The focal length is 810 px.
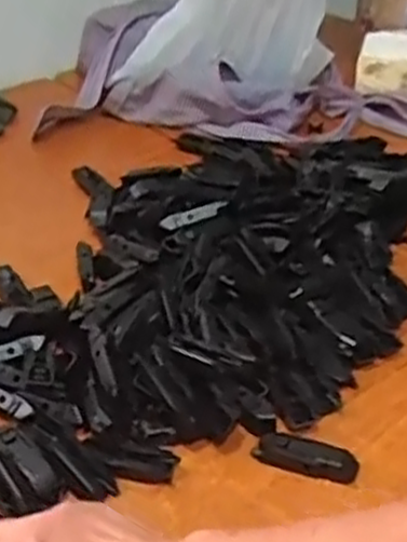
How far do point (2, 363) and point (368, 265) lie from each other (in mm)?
314

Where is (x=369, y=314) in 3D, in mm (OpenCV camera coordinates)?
(129, 35, 644)

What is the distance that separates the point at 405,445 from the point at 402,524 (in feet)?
0.676

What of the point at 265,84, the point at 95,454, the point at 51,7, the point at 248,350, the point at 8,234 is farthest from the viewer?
the point at 51,7

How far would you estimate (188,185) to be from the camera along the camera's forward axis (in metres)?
0.798

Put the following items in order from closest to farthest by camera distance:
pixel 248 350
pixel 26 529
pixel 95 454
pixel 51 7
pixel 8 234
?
1. pixel 26 529
2. pixel 95 454
3. pixel 248 350
4. pixel 8 234
5. pixel 51 7

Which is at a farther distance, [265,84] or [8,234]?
[265,84]

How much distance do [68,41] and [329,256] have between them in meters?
0.707

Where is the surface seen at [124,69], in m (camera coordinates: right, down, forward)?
(-0.096, -0.242, 1.000)

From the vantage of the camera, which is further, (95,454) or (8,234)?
(8,234)

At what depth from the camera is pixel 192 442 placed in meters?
0.542

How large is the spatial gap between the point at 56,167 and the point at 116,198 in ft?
0.469

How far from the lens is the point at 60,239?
2.544 ft

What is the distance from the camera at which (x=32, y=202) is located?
83.8cm

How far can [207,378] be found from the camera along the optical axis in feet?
1.797

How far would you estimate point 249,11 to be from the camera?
0.906m

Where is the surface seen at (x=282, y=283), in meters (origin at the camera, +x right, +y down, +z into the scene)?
(0.063, 0.011, 0.665)

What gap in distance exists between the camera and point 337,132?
0.977 metres

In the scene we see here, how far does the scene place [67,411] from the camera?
0.550m

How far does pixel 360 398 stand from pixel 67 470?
0.216m

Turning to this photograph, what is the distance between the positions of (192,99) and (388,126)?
23.1cm

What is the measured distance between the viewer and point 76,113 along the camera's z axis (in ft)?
3.342

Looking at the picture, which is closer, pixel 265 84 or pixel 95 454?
pixel 95 454
